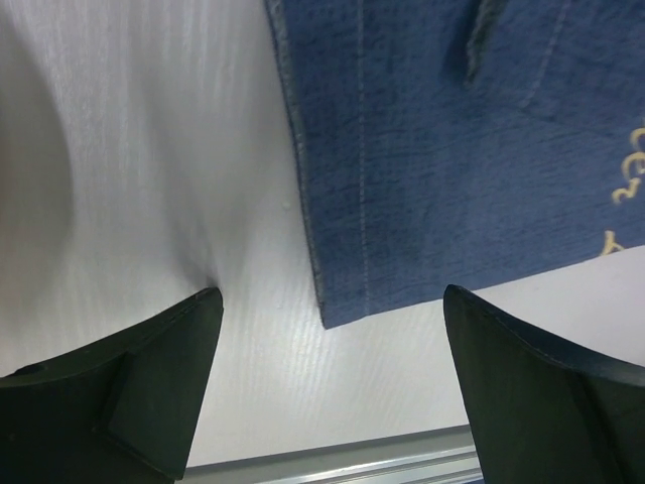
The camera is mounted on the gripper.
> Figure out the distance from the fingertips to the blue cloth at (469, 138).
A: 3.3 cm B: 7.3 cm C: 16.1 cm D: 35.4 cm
B
